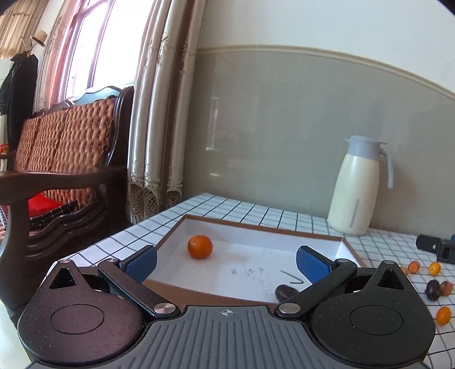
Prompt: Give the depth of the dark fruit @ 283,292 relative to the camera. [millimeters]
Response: Close to 249 millimeters.

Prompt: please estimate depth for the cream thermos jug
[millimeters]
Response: Estimated at 481 millimeters.

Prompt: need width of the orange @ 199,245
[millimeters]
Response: Maybe 41 millimeters.

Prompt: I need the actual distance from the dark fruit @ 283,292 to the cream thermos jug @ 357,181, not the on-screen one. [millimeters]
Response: ~391 millimeters

